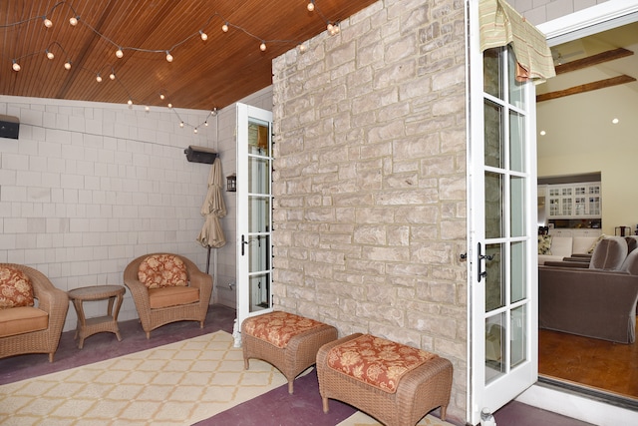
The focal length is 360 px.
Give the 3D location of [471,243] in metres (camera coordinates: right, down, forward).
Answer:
(0.89, 0.18, 2.09)

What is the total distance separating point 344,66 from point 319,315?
7.38 feet

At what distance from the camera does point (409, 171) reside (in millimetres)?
2637

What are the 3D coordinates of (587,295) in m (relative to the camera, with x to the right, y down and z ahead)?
(2.89, 0.89, 3.86)

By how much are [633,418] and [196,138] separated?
5.71m

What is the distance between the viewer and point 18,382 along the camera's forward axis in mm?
2979

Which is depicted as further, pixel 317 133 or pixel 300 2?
pixel 317 133

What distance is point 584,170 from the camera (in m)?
8.08

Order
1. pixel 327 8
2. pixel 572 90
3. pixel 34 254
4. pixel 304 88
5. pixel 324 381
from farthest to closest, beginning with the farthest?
pixel 572 90 > pixel 34 254 > pixel 304 88 > pixel 327 8 > pixel 324 381

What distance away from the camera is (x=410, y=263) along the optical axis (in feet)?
8.57

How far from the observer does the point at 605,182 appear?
7.73 metres

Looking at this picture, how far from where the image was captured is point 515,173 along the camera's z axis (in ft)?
8.13

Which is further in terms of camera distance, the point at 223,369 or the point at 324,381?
the point at 223,369

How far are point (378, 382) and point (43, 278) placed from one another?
379 cm

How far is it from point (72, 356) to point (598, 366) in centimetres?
486

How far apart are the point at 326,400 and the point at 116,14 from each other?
3.26 meters

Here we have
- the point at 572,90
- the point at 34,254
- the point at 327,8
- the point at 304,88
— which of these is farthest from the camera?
the point at 572,90

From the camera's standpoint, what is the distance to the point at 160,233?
17.2 ft

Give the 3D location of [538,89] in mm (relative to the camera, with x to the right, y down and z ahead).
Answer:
(3650, -2053, 5953)

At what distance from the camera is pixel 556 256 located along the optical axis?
6.50 metres

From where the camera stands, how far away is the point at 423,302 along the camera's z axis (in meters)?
2.53

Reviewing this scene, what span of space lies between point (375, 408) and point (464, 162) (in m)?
1.63

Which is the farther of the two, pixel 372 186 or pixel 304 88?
pixel 304 88
